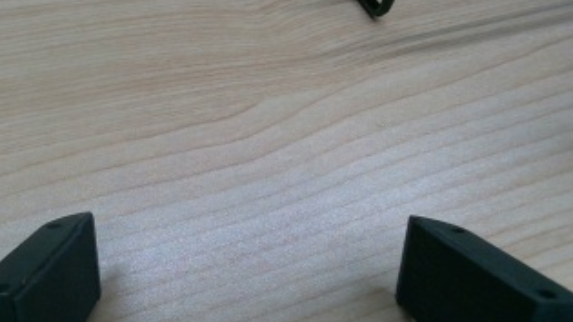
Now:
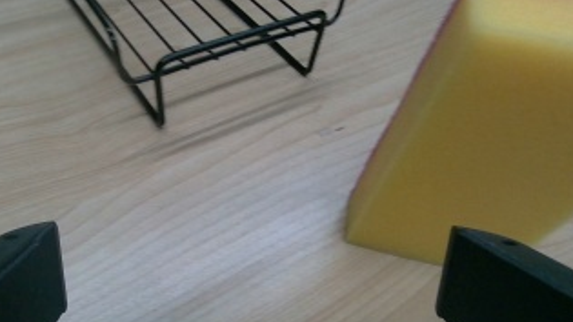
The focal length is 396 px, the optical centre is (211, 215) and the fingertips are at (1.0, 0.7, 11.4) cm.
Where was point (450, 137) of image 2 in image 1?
out of view
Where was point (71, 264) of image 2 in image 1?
[248, 182]
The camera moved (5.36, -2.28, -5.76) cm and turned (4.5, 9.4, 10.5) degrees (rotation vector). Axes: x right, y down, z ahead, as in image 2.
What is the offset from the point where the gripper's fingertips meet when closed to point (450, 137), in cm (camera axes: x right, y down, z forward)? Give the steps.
In image 1: out of view, so can't triangulate
Estimated depth ≈ 12.9 cm
Right of the camera = (x - centre x) · depth / focal length = (450 - 211) · 12.9 / 396 = 7.8 cm
Down from the camera = (y - centre y) · depth / focal length = (137 - 215) · 12.9 / 396 = -2.5 cm
From the fingertips = (right, down, depth) - fingertips = (7.8, -2.5, 12.9) - (1.0, 0.7, 11.4) = (6.8, -3.2, 1.5) cm
Between the fingers? no
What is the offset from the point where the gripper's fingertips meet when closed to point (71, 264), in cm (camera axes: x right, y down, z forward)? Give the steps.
In image 1: (248, 182)
Lens distortion: small
Corrected for the turn = (248, 182) rotated by (-4.5, -9.4, -10.5) degrees = (179, 213)
Shift in x = 179 - 71 = 108 px
Pixels from centre = 179 - 211 = -32 px
Depth = (focal length · move right - pixels from centre · move ahead) / shift = (396 · 5.36 - (-32) · (-5.76)) / 108 = (2122.56 - 184.32) / 108 = 1938.24 / 108 = 17.9 cm
Right of the camera = (x - centre x) · depth / focal length = (71 - 211) · 17.9 / 396 = -6.3 cm
Down from the camera = (y - centre y) · depth / focal length = (264 - 215) · 17.9 / 396 = 2.2 cm
From the fingertips = (right, down, depth) - fingertips = (-6.3, 2.2, 17.9) - (1.0, 0.7, 11.4) = (-7.3, 1.5, 6.5) cm
Between the fingers? no
